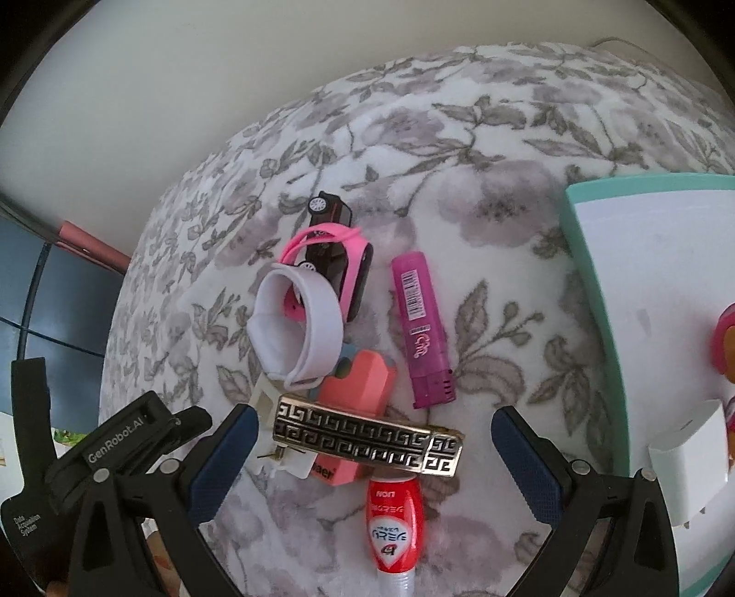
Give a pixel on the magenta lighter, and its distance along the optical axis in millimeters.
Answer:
(421, 331), 131 millimeters

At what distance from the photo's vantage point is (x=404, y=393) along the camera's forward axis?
13.7 centimetres

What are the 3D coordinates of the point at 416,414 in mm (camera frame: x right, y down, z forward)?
(21, 44, 132)

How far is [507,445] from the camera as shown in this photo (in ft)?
0.29

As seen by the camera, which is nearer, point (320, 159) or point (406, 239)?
point (406, 239)

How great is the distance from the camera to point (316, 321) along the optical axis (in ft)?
0.39

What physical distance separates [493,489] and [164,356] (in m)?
0.34

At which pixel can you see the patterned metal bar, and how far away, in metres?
[368,441], 0.108 metres

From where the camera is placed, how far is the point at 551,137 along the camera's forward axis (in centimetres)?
13.4

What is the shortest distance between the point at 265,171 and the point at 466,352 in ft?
0.94

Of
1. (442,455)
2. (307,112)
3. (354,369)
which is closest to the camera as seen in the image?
(442,455)

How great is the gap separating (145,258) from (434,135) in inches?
22.33

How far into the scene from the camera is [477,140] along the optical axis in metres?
0.16

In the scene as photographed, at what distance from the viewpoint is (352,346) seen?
0.14m

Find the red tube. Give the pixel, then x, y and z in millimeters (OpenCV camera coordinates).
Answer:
[393,528], at (9, 91, 102)

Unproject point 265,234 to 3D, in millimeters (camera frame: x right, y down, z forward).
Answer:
(-92, -77, 222)

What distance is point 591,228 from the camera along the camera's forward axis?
0.359 feet

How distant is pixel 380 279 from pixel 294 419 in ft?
0.30

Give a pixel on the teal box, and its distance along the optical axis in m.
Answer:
(593, 294), 0.093 m

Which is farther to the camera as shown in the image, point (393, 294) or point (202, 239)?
point (202, 239)

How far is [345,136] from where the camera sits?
0.710ft
